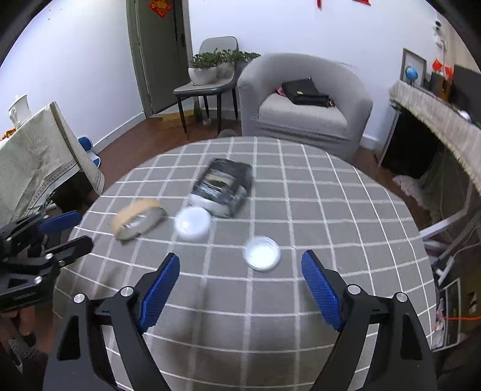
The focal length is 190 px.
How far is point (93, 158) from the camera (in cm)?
133.2
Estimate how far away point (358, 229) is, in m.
0.178
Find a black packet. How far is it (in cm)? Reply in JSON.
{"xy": [224, 186], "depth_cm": 19.6}
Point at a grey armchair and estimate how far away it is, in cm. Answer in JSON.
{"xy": [302, 117], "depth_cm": 82.7}
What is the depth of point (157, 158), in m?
0.289
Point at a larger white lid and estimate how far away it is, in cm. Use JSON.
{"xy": [192, 224], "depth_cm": 18.2}
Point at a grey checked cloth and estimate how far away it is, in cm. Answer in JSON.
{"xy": [300, 195], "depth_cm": 21.8}
